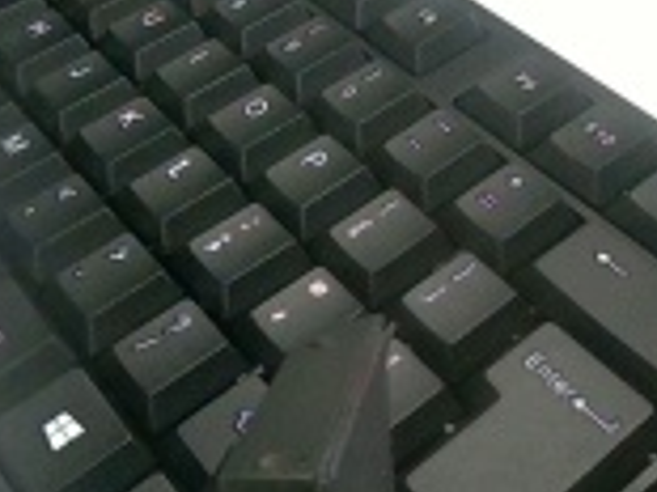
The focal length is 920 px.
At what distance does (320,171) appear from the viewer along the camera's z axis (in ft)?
0.538

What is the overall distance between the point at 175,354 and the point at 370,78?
0.066 m

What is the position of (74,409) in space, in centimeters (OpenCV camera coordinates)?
(-3.6, 2.4, 14.2)

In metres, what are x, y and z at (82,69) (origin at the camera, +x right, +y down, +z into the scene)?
(-0.046, -0.033, 0.194)

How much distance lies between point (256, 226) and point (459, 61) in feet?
0.183

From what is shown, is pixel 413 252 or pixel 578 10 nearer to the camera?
pixel 413 252

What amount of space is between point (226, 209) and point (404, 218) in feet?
0.105

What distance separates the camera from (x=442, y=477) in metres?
0.122

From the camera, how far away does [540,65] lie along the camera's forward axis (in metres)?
0.173

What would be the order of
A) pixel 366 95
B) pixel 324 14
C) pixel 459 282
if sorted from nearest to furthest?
pixel 459 282 < pixel 366 95 < pixel 324 14

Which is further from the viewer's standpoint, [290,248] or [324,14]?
[324,14]

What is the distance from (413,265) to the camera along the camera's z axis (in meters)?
0.150

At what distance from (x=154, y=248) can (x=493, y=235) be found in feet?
0.193

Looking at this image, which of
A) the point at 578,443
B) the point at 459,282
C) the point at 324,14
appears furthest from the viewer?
the point at 324,14

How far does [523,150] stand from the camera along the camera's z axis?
0.164 meters

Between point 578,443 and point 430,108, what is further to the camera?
point 430,108

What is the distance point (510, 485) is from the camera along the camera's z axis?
12.0 cm

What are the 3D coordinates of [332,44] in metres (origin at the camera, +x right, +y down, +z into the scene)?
(0.002, -0.039, 0.186)

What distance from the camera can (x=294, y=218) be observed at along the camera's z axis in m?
0.160

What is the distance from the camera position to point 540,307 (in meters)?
0.142

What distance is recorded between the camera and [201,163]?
171 millimetres

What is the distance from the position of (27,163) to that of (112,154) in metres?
0.016

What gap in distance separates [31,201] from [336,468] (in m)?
0.113
